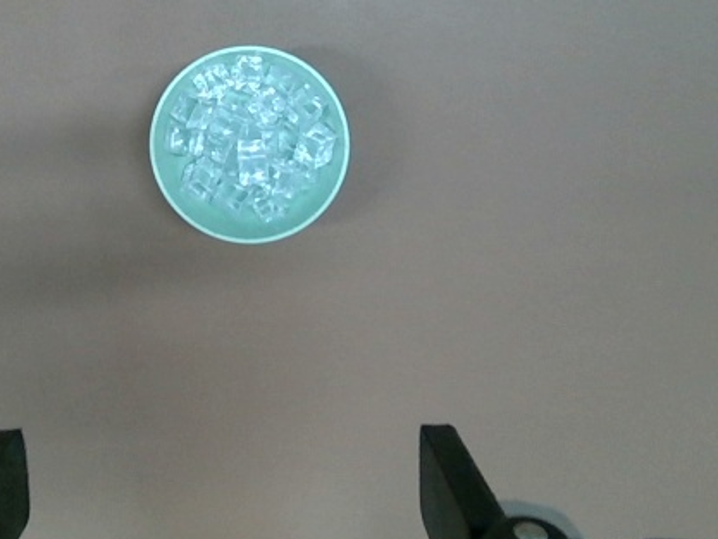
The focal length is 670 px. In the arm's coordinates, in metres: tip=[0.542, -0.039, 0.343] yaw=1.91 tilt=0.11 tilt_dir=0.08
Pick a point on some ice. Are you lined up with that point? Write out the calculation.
Ice: at (248, 147)
Going straight down, the gripper lands at: (259, 181)
Gap right in the picture: about -0.007 m
Gap up in the picture: about 0.025 m
Picture right, in the arm's axes = (cos(yaw), sin(yaw)) = (cos(1.91), sin(1.91)) = (-0.333, 0.943)
Picture up, in the arm's axes = (-sin(yaw), cos(yaw)) = (-0.943, -0.333)
Move = gap right * picture right + gap up * picture up = -0.007 * (-0.333, 0.943) + 0.025 * (-0.943, -0.333) = (-0.021, -0.015) m
Goal = tip + move = (0.542, -0.039) + (-0.021, -0.015) = (0.521, -0.054) m
Distance to move = sqrt((-0.021)^2 + (-0.015)^2) = 0.026 m
Lined up (within 0.02 m)? 0.026 >= 0.02, so no
